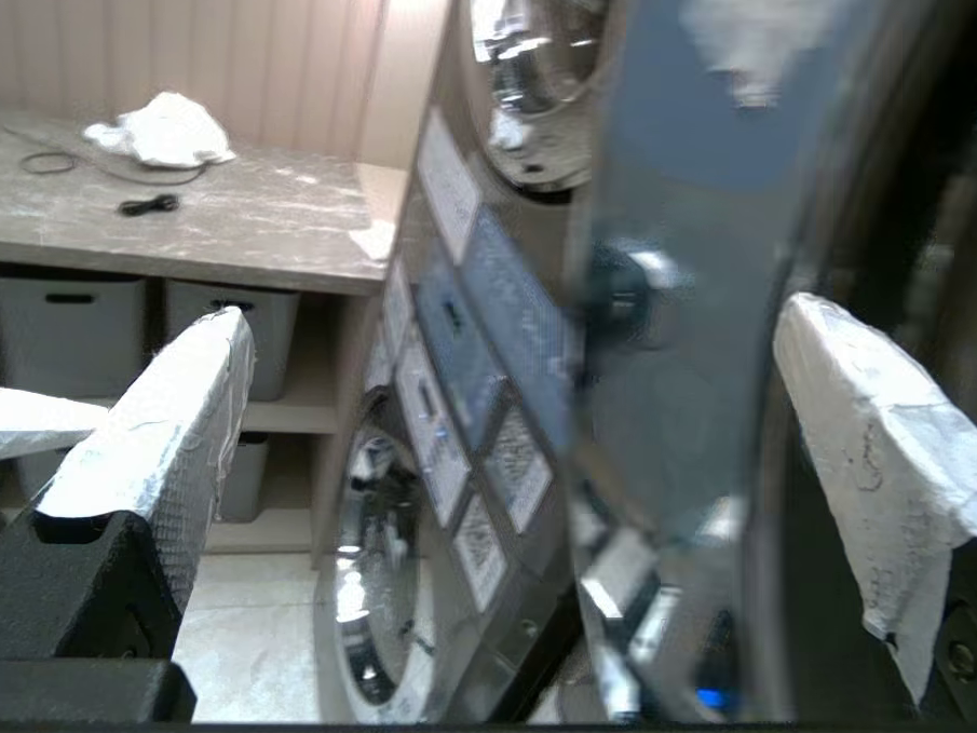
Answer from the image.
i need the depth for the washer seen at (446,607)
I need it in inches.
about 32.6 inches
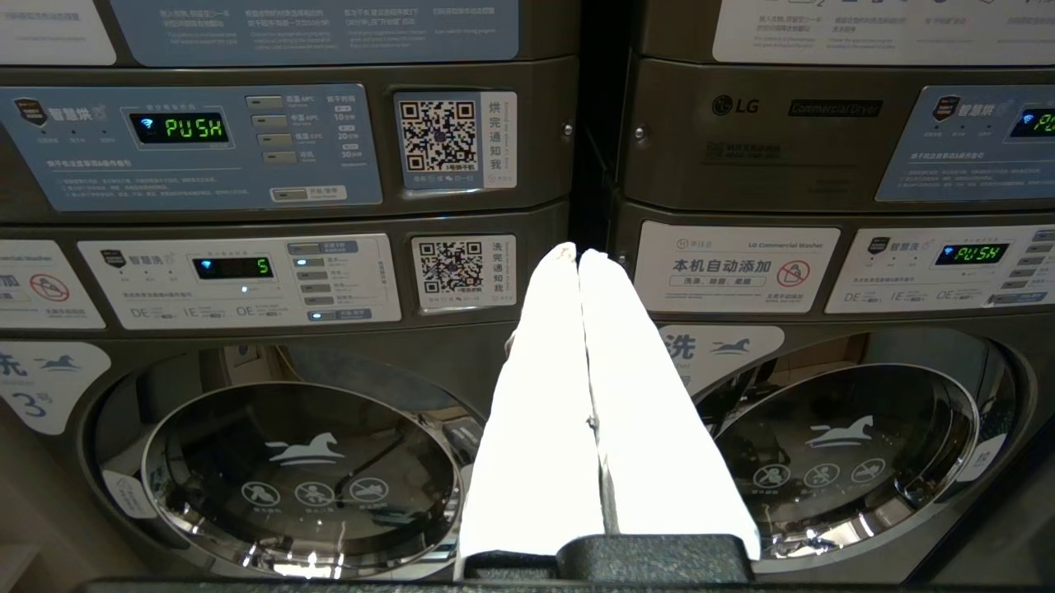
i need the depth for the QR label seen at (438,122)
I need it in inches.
about 17.9 inches
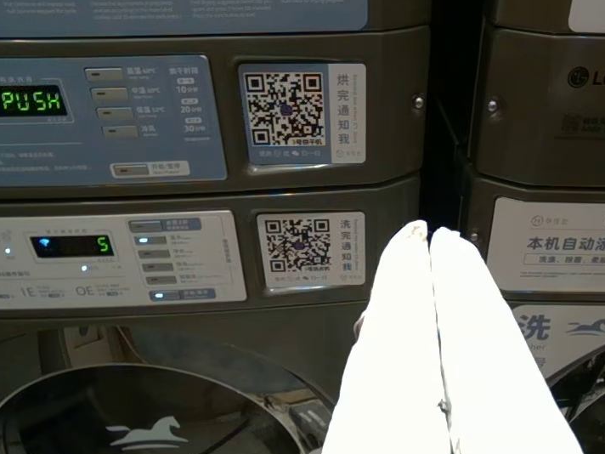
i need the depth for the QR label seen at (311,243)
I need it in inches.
about 21.5 inches
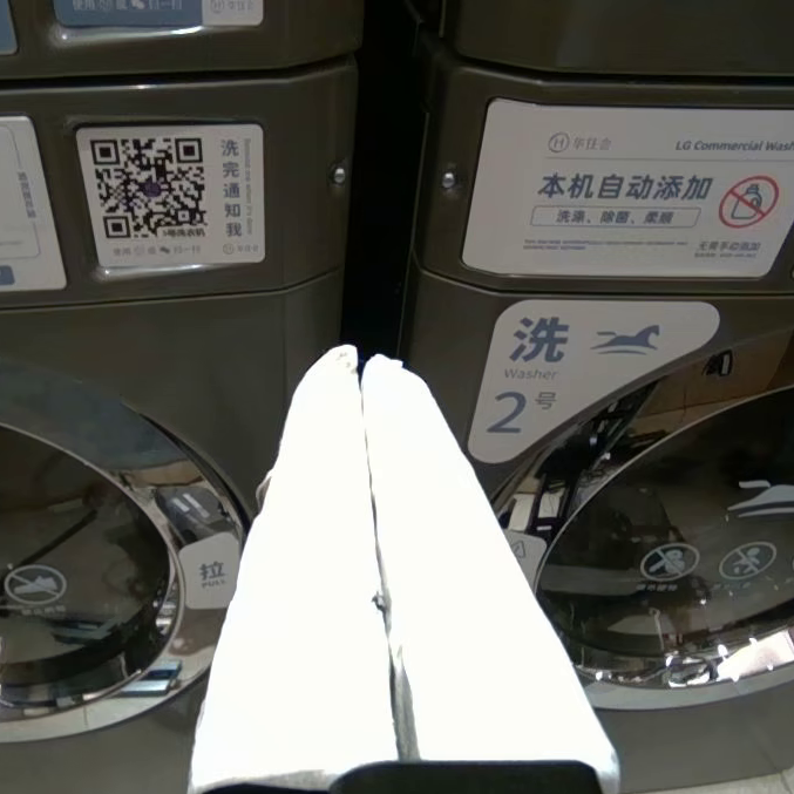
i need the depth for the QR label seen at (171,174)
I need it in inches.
about 17.2 inches
